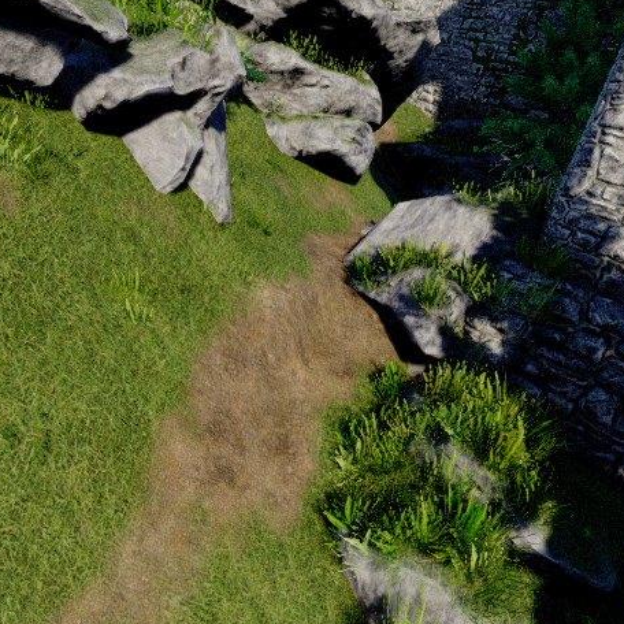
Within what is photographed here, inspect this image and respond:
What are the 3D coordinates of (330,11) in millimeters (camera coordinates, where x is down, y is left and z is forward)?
(-9004, -581, 12451)

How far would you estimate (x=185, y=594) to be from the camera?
4759mm

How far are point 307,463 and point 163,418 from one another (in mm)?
2073

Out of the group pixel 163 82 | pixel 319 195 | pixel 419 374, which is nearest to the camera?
pixel 163 82

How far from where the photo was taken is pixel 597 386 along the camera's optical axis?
22.6ft

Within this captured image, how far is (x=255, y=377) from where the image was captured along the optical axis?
6.67 metres

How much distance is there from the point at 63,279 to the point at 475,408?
18.6 ft

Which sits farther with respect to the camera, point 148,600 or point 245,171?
point 245,171

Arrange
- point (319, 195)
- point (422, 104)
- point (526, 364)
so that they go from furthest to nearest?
point (422, 104) → point (319, 195) → point (526, 364)

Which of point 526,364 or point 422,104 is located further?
point 422,104

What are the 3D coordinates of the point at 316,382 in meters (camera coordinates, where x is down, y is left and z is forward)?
(1.13, -0.12, 7.37)

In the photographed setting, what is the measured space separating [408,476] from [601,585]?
2615 millimetres

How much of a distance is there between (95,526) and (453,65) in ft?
80.9

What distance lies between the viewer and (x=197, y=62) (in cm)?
692

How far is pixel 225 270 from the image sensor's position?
24.5 feet

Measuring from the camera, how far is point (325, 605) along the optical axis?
5340mm

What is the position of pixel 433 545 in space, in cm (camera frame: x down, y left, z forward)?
(282, -151, 543)

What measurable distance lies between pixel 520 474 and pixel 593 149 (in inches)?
227

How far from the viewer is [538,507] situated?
5638mm

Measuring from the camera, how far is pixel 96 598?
4.34m

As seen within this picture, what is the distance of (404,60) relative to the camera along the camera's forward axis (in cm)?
1425

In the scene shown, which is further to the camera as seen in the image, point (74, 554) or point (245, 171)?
point (245, 171)

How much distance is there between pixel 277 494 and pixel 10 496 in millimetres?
2793
